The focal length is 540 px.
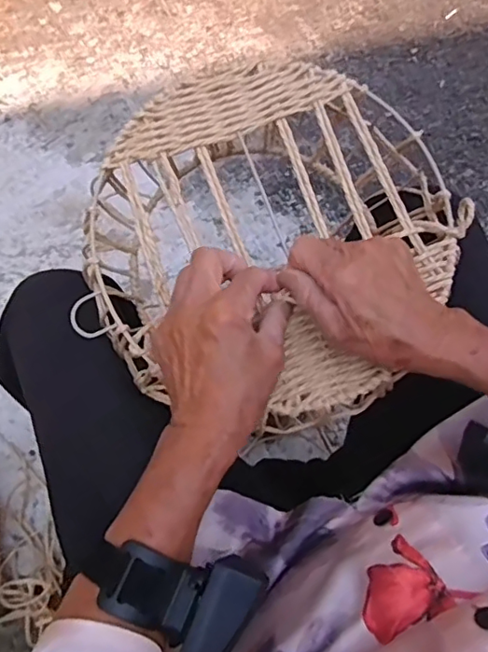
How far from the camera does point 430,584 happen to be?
28.6 cm

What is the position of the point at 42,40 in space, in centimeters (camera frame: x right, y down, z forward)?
(-48.7, -69.0, 127.8)

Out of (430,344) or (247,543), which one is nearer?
(430,344)

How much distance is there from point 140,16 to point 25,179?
0.57 m

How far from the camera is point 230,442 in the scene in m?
0.33

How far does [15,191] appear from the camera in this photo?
108.8 centimetres

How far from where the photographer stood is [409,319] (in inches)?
13.87

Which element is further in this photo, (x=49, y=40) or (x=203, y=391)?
(x=49, y=40)

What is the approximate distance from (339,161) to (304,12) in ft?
3.82

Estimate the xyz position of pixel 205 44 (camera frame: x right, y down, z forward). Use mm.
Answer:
(-95, -699, 1309)

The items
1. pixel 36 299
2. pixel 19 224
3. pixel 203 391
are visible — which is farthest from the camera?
pixel 19 224

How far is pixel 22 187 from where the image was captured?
43.01 inches

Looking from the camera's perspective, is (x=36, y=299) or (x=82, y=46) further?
(x=82, y=46)

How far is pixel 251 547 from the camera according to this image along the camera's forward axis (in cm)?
38.1

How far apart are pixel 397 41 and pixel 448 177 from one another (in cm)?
44.0

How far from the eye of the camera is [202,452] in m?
0.32

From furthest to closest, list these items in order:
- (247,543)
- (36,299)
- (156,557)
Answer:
1. (36,299)
2. (247,543)
3. (156,557)

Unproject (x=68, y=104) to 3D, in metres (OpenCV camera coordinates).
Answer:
(-0.395, -0.500, 1.196)

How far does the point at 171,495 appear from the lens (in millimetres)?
311

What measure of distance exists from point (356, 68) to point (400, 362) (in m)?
1.13

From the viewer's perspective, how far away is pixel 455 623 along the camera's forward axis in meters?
0.25

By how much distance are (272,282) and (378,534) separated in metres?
0.18

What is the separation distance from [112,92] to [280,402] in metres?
1.06
